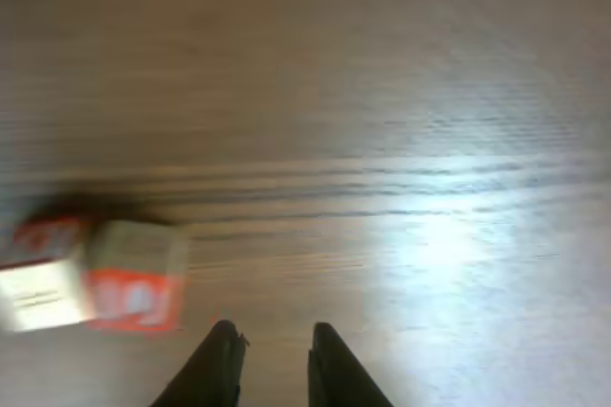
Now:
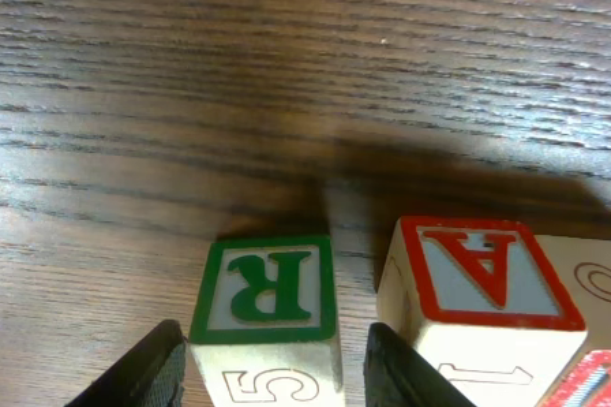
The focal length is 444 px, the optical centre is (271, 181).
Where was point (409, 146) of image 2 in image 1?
[39, 179]
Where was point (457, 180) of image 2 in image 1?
[75, 193]
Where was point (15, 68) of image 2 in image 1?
out of view
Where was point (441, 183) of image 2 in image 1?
[68, 196]
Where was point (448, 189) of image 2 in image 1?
[73, 198]
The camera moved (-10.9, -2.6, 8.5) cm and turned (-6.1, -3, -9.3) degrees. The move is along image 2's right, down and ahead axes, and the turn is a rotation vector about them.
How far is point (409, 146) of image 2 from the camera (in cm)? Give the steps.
Same point in image 1: (39, 179)
Lens distortion: small
With the camera's turn undone = (39, 179) rotated by (6.1, 3, 9.3) degrees = (73, 97)
Disparity in x = 73 - 409 = -336 px
Pixels from centre = 73 - 271 = -198 px
Depth = (focal length * move right - pixels from centre * move ahead) / disparity = (444 * (-10.9) - (-198) * 8.5) / (-336) = (-4839.6 - (-1683)) / (-336) = -3156.6 / (-336) = 9.4 cm
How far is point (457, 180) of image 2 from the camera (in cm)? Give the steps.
Same point in image 1: (75, 193)
Lens distortion: small
With the camera's turn undone = (75, 193) rotated by (6.1, 3, 9.3) degrees = (105, 117)
Disparity in x = 105 - 457 = -352 px
Pixels from centre = 105 - 271 = -166 px
Depth = (focal length * move right - pixels from centre * move ahead) / disparity = (444 * (-10.9) - (-166) * 8.5) / (-352) = (-4839.6 - (-1411)) / (-352) = -3428.6 / (-352) = 9.7 cm
